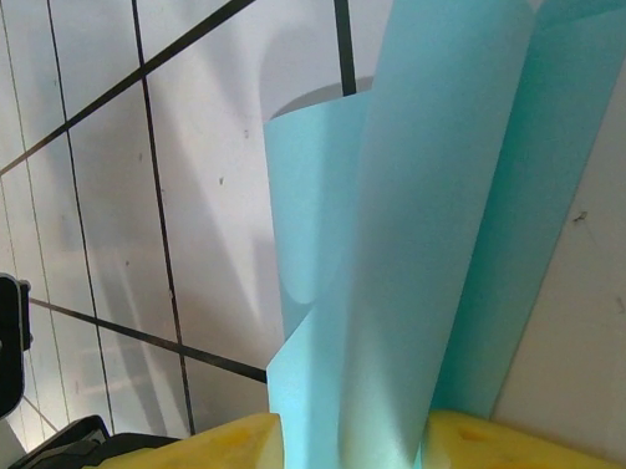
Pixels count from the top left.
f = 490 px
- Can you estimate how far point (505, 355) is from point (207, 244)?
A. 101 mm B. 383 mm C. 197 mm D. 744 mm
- A
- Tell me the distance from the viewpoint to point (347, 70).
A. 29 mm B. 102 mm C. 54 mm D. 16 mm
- B
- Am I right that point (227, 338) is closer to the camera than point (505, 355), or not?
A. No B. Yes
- A
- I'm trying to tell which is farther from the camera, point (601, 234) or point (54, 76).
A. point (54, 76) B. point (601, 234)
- A
